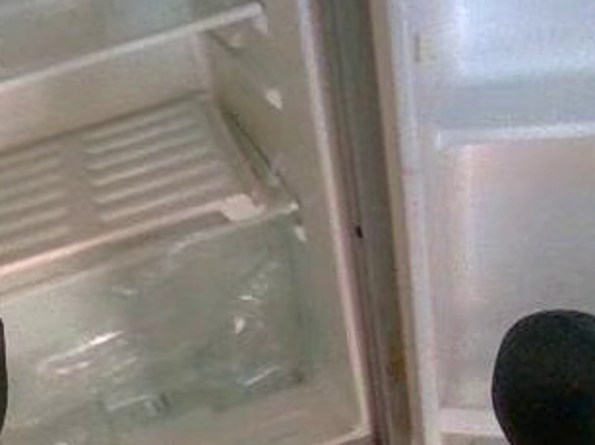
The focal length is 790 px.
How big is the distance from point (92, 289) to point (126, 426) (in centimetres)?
17.4

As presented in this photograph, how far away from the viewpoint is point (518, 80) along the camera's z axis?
1.565 feet

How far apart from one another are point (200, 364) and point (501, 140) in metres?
0.445

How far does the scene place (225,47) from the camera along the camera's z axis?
2.563 feet

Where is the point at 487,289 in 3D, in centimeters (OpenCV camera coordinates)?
(13.9, 5.1, 60.2)

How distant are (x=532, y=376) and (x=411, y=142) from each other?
0.362 m

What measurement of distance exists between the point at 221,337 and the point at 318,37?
34.6 centimetres

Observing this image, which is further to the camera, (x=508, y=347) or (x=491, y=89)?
(x=491, y=89)

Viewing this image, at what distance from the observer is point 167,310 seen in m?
0.753

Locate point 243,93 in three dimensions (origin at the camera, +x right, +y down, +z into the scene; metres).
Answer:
(-0.052, -0.121, 0.767)

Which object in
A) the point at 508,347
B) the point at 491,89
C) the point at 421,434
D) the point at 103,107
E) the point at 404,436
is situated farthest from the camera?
the point at 103,107

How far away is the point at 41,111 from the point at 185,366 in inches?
12.81

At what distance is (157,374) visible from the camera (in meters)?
0.789

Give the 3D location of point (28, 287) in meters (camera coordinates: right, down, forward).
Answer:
(-0.234, 0.056, 0.670)

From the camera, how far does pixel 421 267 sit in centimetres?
49.4

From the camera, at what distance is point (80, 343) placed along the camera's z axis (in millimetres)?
755

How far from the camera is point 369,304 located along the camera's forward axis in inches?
25.09

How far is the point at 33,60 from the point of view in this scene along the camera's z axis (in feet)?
2.006

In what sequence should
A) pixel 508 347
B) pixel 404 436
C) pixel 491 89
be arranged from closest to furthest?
pixel 508 347 → pixel 491 89 → pixel 404 436

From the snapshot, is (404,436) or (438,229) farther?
(404,436)

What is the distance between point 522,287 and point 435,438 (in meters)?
0.127

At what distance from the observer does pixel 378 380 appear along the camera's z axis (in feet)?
2.266

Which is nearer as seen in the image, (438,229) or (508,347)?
(508,347)
